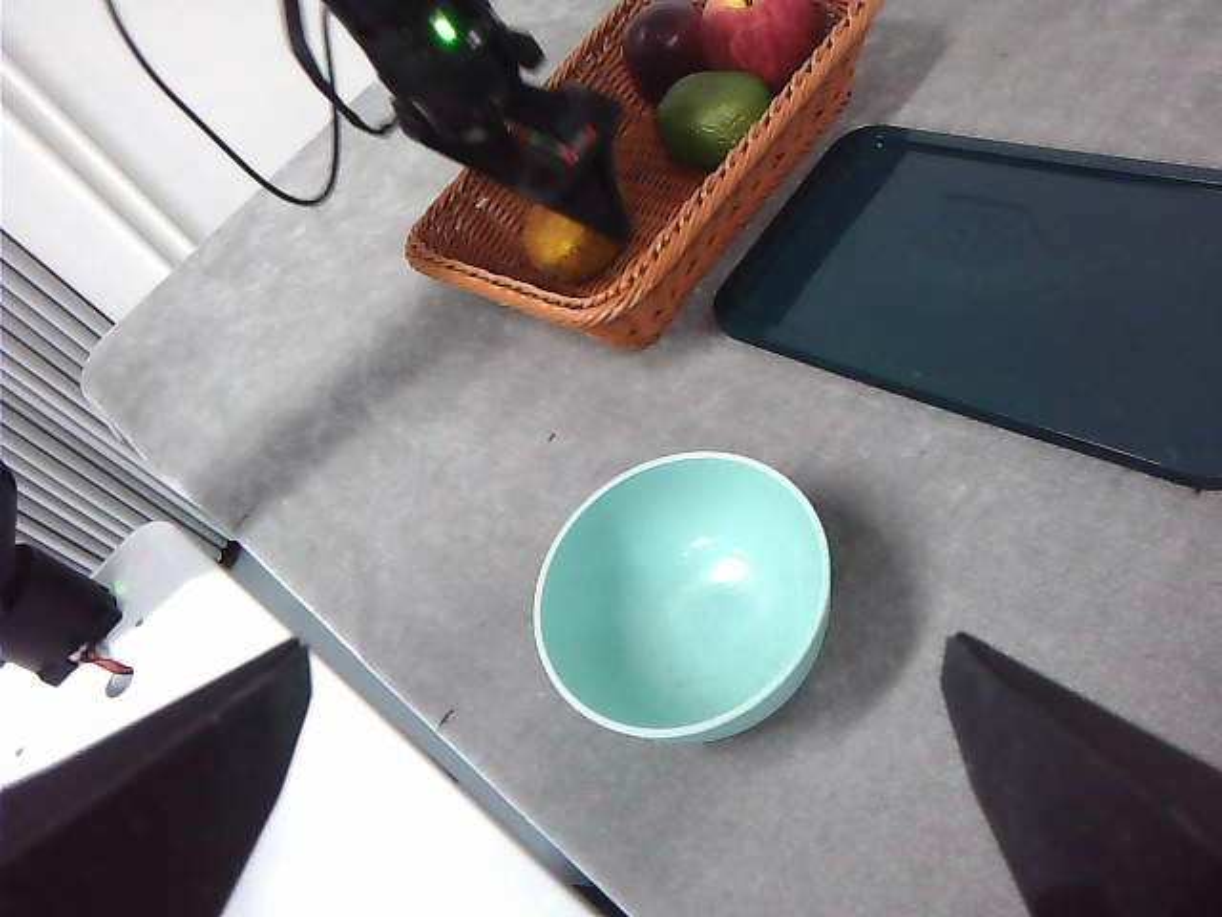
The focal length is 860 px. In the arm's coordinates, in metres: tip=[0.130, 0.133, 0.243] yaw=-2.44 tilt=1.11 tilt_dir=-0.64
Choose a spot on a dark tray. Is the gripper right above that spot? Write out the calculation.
Dark tray: pixel (991, 287)
Where the gripper would land: below the picture
Gap right in the picture ≈ 0.096 m
Gap up in the picture ≈ 0.273 m
Picture right, in the arm's axes = (cos(yaw), sin(yaw)) = (cos(-2.44), sin(-2.44)) = (-0.764, -0.645)
Picture up, in the arm's axes = (-sin(yaw), cos(yaw)) = (0.645, -0.764)
Move = gap right · picture right + gap up · picture up = 0.096 · (-0.764, -0.645) + 0.273 · (0.645, -0.764) = (0.103, -0.270) m
New position = tip + move = (0.130, 0.133) + (0.103, -0.270) = (0.233, -0.137) m
Length of the move = √(0.103² + (-0.270)²) = 0.289 m
Lined up (within 0.02 m)? 0.289 ≥ 0.02, so no
